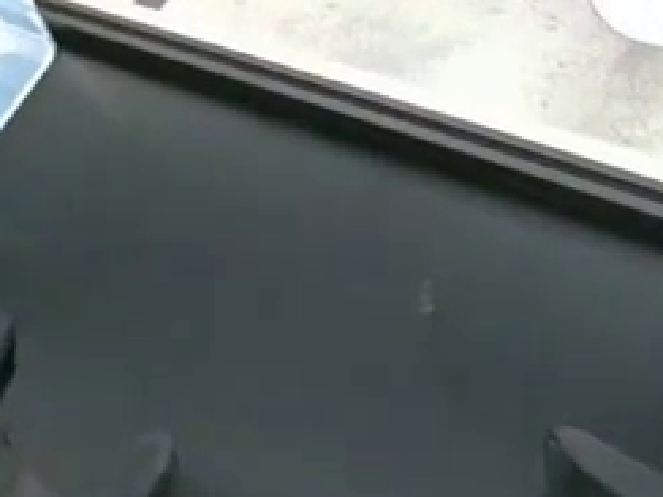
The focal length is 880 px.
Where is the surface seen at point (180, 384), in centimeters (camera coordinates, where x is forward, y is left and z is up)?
(46.1, 8.0, -7.2)

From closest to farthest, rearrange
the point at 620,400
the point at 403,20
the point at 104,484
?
the point at 104,484 → the point at 620,400 → the point at 403,20

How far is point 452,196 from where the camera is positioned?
0.48 meters

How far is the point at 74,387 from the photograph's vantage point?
1.555ft

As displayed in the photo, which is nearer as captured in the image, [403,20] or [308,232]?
[308,232]

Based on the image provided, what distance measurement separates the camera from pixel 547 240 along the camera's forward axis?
45.5 centimetres

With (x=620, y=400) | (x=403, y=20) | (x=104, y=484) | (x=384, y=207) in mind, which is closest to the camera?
(x=104, y=484)

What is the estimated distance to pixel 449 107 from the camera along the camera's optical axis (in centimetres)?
49.8

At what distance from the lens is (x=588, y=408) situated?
0.41 metres

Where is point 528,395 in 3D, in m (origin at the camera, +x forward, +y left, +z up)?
(0.416, -0.093, -0.069)

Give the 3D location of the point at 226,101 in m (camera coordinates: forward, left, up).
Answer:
(0.553, 0.065, 0.090)

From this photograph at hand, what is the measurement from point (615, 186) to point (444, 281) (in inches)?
3.79

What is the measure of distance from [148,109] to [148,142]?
0.03 meters

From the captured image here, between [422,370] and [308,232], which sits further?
[308,232]

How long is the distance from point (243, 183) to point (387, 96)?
0.10m

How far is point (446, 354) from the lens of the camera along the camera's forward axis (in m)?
0.44

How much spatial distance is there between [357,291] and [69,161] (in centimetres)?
21.7

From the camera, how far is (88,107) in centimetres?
57.9

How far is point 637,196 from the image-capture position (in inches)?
17.40

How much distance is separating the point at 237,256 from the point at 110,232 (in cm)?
8.6

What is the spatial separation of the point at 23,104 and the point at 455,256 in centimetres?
31.8

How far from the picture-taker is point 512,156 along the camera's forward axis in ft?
1.55

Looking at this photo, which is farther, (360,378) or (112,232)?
(112,232)
